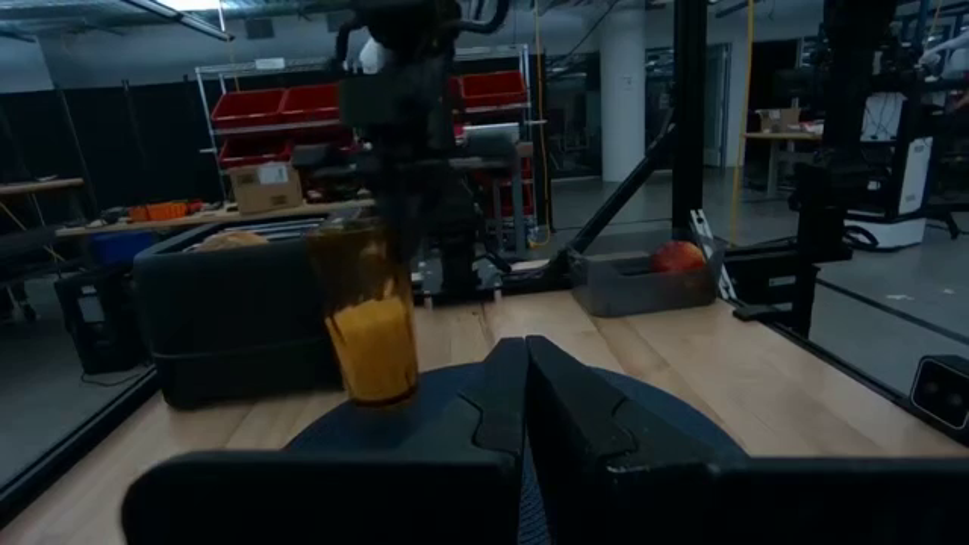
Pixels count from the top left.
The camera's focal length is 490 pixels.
Query: Before I do anything, I need to know how wide the amber tumbler at pixel (365, 279) is.
Result: 0.075 meters
Query: Can u tell how long the amber tumbler at pixel (365, 279) is
Result: 0.160 meters
Query: Which one is closer to the lens, the amber tumbler at pixel (365, 279) or the grey bin at pixel (616, 289), in this image?
Result: the amber tumbler
